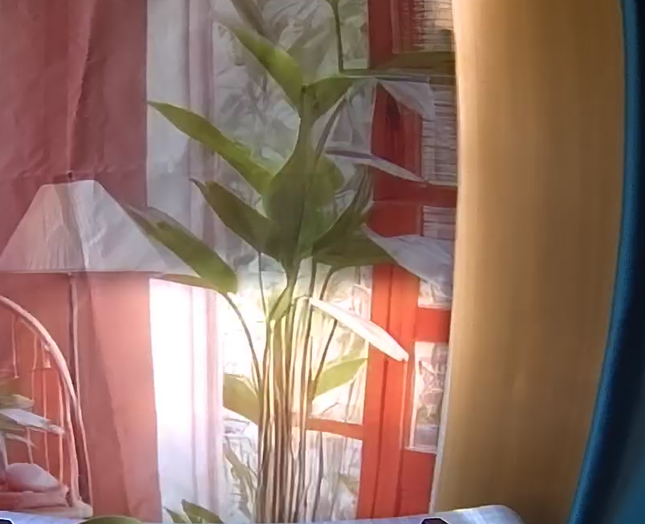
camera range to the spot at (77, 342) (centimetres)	75.3
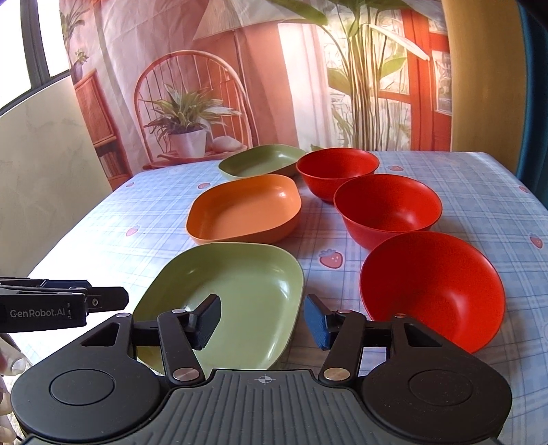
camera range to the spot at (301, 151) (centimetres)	44.4
